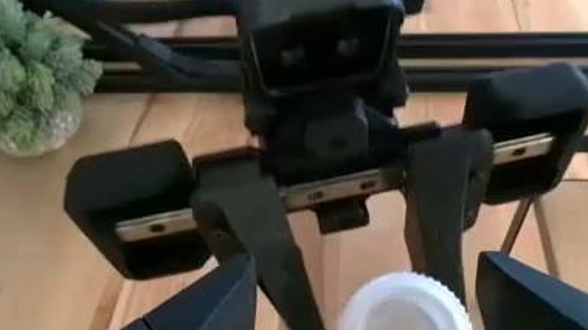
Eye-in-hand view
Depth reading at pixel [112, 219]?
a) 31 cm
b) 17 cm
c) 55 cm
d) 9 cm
b) 17 cm
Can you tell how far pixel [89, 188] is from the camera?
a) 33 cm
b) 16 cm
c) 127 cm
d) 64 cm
b) 16 cm
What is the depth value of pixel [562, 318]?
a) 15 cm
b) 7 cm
b) 7 cm
